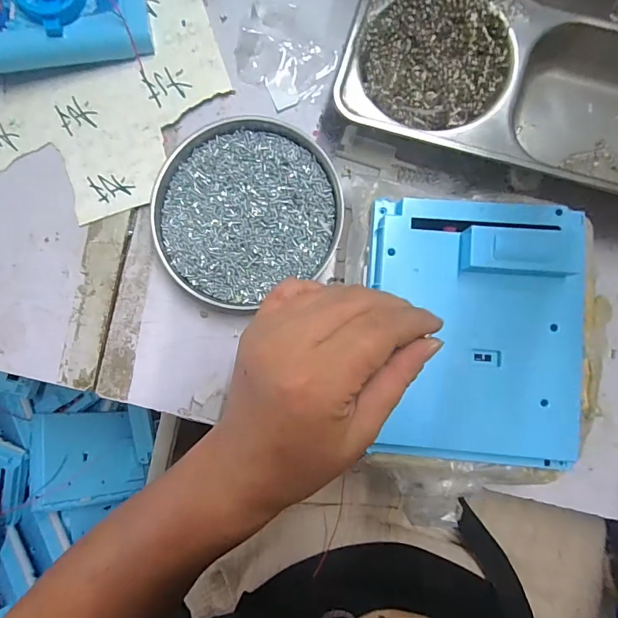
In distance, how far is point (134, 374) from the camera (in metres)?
0.312

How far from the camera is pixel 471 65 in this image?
0.282 metres

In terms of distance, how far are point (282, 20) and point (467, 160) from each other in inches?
7.07

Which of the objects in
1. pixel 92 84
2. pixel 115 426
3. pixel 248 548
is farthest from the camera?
pixel 115 426

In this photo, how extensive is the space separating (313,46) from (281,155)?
0.303 feet

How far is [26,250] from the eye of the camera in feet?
1.025

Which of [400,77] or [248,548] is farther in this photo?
[248,548]

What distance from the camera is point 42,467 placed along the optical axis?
516 mm

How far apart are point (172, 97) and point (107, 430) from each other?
493 mm

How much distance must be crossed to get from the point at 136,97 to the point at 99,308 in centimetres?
16.9

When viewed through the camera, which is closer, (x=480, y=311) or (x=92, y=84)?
(x=480, y=311)

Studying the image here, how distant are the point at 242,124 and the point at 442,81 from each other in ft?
0.457

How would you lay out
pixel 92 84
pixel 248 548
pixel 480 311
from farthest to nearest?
1. pixel 248 548
2. pixel 92 84
3. pixel 480 311

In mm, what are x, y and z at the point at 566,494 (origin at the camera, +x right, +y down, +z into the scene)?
(180, 131, 310)

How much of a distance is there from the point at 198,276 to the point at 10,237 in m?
0.162

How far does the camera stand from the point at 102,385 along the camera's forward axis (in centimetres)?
31.1

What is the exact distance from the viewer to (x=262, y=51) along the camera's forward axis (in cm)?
32.0

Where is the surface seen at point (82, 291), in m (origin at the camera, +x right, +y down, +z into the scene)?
(-0.177, -0.013, 0.309)

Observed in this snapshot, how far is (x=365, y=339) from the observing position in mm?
176

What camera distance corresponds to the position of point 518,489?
1.007ft

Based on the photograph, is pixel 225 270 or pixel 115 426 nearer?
pixel 225 270

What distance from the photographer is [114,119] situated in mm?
312

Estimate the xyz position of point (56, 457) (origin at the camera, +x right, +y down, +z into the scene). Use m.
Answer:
(-0.345, 0.202, 0.536)
